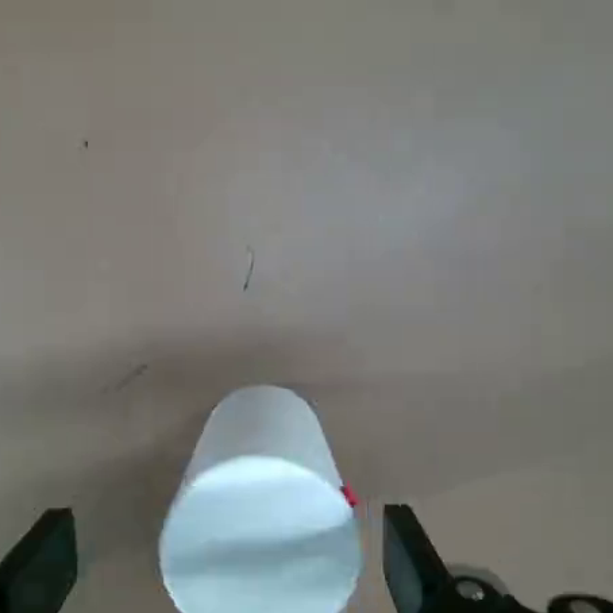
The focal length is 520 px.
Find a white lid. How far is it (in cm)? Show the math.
Pixel: (258, 543)
Edges: (160, 552), (359, 552)
Apparent size = 359 − 160 = 199 px
True size ≈ 5.6 cm
Depth = focal length × true size / apparent size = 520 × 5.6 / 199 = 14.6 cm
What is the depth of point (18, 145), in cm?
24.9
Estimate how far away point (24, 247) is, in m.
0.253
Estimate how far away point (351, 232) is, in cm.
25.0
